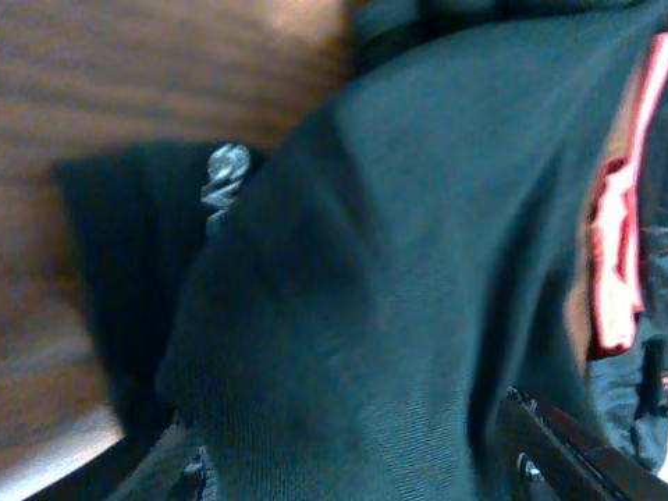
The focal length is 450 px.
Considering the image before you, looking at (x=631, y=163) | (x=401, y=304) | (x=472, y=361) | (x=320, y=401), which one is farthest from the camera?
(x=631, y=163)

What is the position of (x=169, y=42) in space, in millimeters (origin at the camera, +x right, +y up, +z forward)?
(-36, 46, 101)

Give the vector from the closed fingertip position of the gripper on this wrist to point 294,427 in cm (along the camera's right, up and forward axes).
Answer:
(-1.5, -0.8, 1.3)

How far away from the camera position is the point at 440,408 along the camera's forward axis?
0.468ft

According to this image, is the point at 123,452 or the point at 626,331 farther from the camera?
the point at 626,331

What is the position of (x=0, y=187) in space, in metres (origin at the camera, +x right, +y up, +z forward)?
(-0.059, 0.011, 0.084)

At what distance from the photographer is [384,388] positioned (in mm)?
130

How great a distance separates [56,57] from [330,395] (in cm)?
9.4

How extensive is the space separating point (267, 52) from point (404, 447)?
0.117m

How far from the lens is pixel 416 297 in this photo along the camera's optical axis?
0.140m

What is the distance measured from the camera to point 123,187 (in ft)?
0.314

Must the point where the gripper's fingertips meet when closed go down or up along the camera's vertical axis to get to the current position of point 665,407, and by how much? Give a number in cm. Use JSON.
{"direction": "down", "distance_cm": 10.6}

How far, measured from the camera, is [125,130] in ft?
0.319

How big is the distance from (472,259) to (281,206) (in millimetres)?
83

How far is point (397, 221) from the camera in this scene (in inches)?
5.32

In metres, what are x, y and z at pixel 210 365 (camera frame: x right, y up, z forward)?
(-0.026, -0.024, 0.096)

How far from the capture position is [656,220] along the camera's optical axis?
0.410 meters

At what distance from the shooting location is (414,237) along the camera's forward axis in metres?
0.140

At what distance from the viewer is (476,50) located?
0.132 m

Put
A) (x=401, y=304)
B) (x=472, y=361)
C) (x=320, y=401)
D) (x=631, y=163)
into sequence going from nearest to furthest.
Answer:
1. (x=320, y=401)
2. (x=401, y=304)
3. (x=472, y=361)
4. (x=631, y=163)

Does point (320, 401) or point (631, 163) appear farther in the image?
point (631, 163)

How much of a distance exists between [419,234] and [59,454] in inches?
4.17

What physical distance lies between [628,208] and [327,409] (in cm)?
38.0

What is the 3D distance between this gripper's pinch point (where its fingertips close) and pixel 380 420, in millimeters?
37

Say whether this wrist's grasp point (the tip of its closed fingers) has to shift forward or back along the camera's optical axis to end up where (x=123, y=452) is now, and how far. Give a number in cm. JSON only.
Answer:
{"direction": "back", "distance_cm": 2.7}

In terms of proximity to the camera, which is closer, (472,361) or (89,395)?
(89,395)

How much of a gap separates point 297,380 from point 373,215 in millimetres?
50
